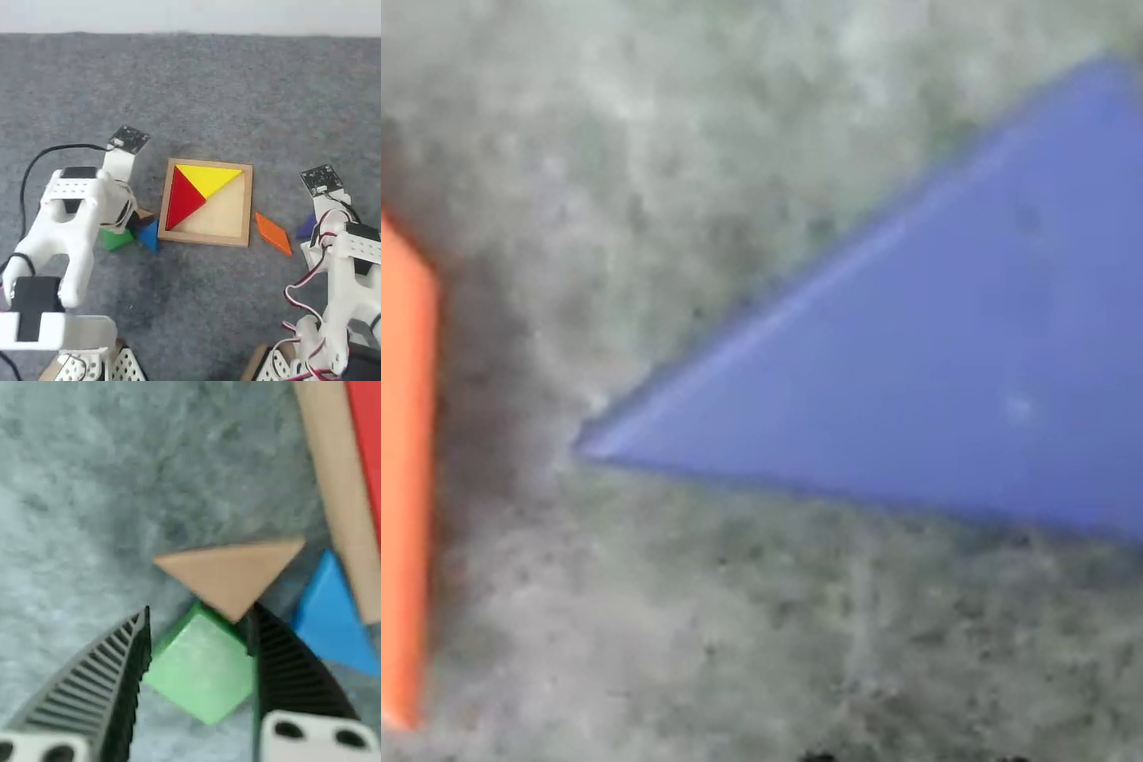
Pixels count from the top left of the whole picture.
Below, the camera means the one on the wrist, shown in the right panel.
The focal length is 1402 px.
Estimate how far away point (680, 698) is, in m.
0.120
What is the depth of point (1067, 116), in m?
0.100
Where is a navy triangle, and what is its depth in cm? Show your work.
Position in the image: (1045, 354)
Edge pixels: (992, 520), (1058, 82)
Span in pixels = √((1058 - 992)² + (520 - 82)²) = 443 px
Real span ≈ 3.1 cm
Depth = focal length × real span / span in pixels = 1402 × 3.1 / 443 = 9.8 cm
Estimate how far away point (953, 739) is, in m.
0.123
